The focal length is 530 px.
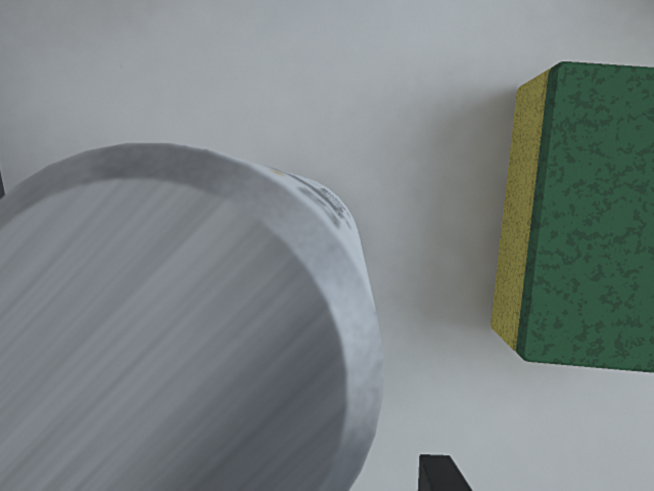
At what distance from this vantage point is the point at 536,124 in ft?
0.52

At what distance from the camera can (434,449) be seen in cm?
19.6

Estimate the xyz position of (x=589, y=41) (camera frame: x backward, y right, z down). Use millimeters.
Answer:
(-179, 88, -69)

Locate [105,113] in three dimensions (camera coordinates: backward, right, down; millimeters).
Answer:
(-189, -78, -47)

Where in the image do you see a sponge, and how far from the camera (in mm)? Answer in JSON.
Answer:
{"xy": [622, 216], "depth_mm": 150}

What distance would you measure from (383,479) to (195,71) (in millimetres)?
163

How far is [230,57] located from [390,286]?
0.10m

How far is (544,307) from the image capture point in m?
0.15

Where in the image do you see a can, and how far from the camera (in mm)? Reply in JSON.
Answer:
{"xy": [160, 330], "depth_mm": 57}

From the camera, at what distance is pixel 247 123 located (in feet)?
0.61

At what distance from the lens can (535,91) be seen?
6.33 inches

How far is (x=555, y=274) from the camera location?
15.2cm

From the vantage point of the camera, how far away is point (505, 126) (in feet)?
0.60

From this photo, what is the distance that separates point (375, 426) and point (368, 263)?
0.427 ft

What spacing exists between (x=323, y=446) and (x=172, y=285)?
0.078 feet

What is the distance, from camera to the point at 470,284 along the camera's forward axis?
0.622 feet
